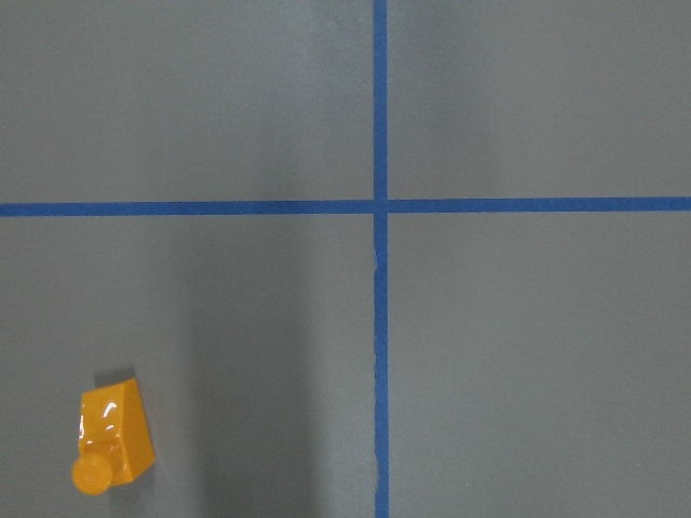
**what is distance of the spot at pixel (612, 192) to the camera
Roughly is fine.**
35 centimeters

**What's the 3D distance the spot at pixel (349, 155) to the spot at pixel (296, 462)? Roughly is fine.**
23 centimeters

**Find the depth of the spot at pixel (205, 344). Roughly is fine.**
36 centimeters

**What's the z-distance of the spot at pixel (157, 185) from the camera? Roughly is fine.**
37 centimeters

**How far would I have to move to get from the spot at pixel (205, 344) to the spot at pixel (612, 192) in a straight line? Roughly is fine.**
31 centimeters

